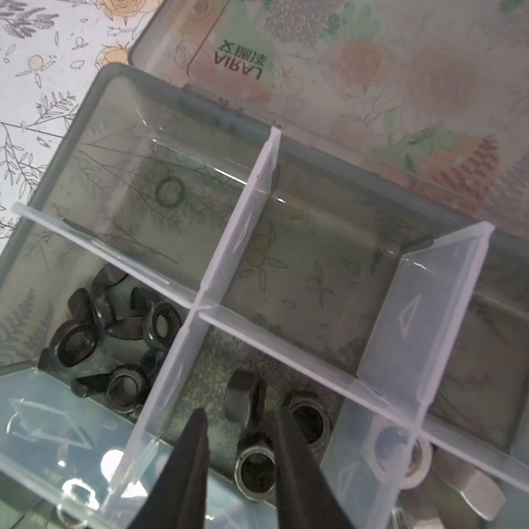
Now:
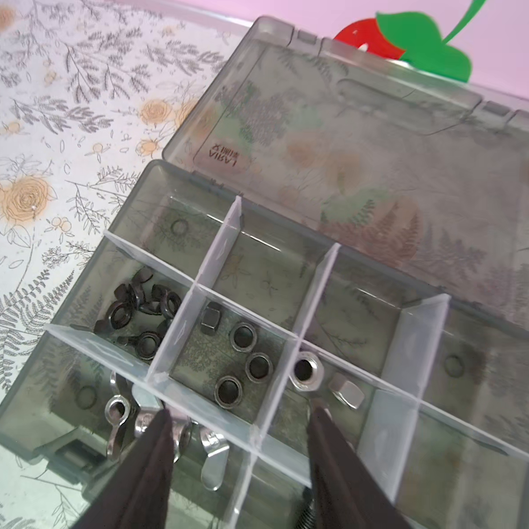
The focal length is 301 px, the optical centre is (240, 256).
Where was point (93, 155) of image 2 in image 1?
[29, 75]
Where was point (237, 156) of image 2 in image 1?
[262, 62]
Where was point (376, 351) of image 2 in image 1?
[504, 397]
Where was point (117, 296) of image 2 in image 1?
[72, 310]
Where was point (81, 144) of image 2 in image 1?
[10, 58]
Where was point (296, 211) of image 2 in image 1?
[363, 159]
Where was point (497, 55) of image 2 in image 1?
out of view
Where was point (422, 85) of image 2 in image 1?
out of view
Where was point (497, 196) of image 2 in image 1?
out of view
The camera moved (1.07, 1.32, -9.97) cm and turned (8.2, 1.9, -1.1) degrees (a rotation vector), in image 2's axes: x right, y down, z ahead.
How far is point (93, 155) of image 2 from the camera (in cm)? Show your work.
Match in image 1: (29, 75)
Lens distortion: small, but non-square pixels can throw off triangulation
Depth by eye ≈ 28.6 cm
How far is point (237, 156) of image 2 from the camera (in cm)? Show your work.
Match in image 1: (262, 62)
Lens distortion: small, but non-square pixels can throw off triangulation
Depth by eye ≈ 26.1 cm
